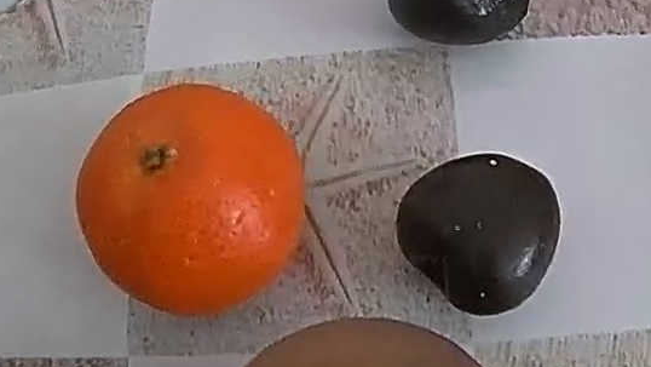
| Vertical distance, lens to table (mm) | 134 |
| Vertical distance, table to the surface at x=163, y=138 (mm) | 32 |
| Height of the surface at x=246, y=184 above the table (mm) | 28 |
